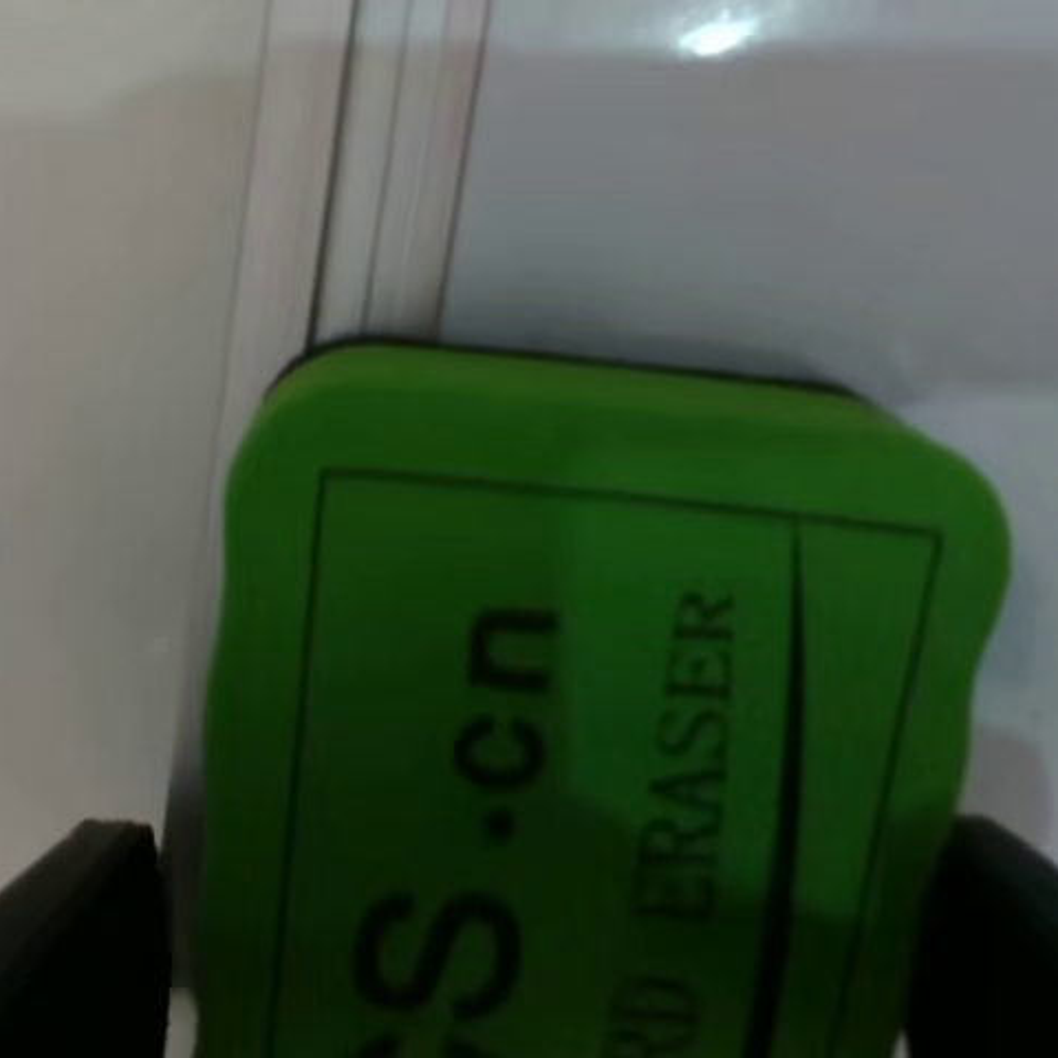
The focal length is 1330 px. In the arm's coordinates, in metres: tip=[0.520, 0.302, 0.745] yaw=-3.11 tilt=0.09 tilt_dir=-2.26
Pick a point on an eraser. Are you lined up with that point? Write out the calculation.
Eraser: at (600, 706)
Spot straight below the gripper: (538, 861)
Offset right in the picture: about 0.003 m
Offset up in the picture: about 0.024 m
Picture right, in the arm's axes = (cos(yaw), sin(yaw)) = (cos(-3.11), sin(-3.11)) = (-1.000, -0.032)
Picture up, in the arm's axes = (-sin(yaw), cos(yaw)) = (0.032, -1.000)
Move = offset right * picture right + offset up * picture up = 0.003 * (-1.000, -0.032) + 0.024 * (0.032, -1.000) = (-0.002, -0.024) m
Goal = tip + move = (0.520, 0.302) + (-0.002, -0.024) = (0.518, 0.278) m
Length of the move = sqrt((-0.002)^2 + (-0.024)^2) = 0.024 m
Lined up (within 0.02 m)? 0.024 >= 0.02, so no
